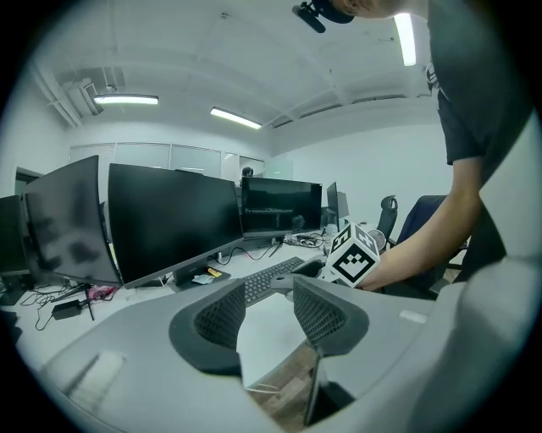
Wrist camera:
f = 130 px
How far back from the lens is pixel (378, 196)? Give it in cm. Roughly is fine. Its depth is about 203 cm.
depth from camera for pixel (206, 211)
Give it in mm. Maybe 475 mm.
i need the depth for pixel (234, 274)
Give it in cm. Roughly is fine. About 54 cm from the camera.
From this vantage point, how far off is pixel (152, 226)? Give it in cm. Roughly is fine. Pixel (152, 226) sits about 28 cm away.
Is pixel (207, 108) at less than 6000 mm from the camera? yes
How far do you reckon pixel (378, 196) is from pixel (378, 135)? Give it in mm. Around 1273 mm.
